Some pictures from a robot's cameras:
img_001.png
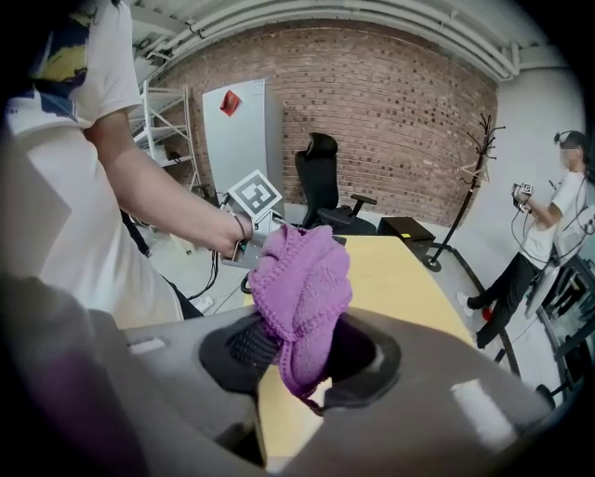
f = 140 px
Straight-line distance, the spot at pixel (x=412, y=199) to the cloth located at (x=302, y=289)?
191.4cm.

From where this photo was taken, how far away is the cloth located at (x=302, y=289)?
8.4cm.

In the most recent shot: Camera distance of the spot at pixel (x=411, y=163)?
117.4cm.

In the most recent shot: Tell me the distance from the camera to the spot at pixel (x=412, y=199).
138.7cm.

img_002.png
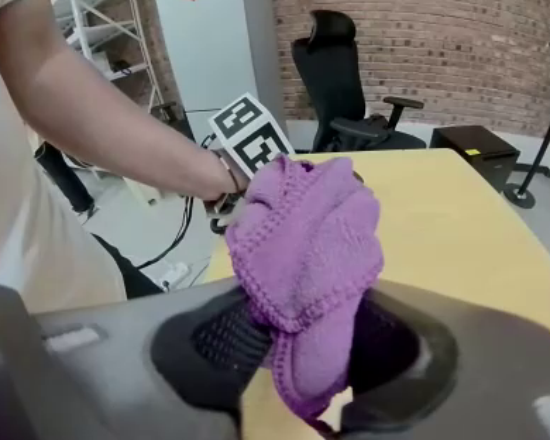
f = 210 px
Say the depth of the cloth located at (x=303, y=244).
8.7cm.

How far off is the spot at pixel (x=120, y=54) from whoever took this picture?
155.8cm.

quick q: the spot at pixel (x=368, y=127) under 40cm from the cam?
No.

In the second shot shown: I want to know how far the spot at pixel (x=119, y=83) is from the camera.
179.5cm.

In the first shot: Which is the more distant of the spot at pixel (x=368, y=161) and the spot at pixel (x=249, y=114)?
The spot at pixel (x=368, y=161).

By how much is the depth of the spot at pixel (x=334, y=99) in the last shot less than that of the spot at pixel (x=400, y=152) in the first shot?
19.9cm.

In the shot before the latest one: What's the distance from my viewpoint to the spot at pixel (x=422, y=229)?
108.6cm.

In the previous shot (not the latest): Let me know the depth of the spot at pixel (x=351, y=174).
140.4cm.

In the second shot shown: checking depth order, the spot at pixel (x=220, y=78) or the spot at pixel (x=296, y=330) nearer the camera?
The spot at pixel (x=296, y=330).

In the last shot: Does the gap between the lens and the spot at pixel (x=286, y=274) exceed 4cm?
Yes.

